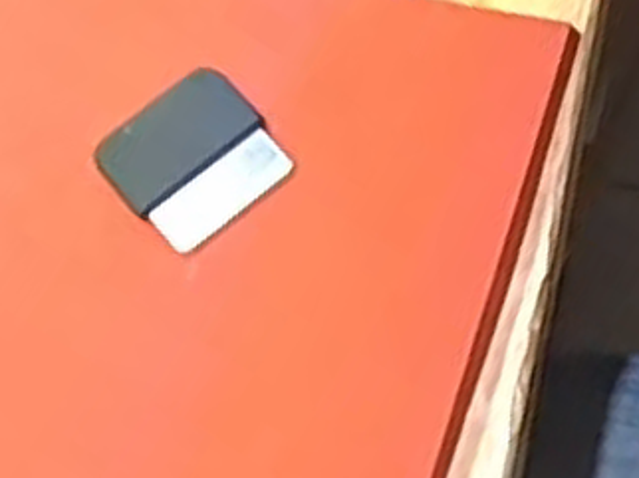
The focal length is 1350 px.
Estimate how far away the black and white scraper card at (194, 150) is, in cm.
34.6
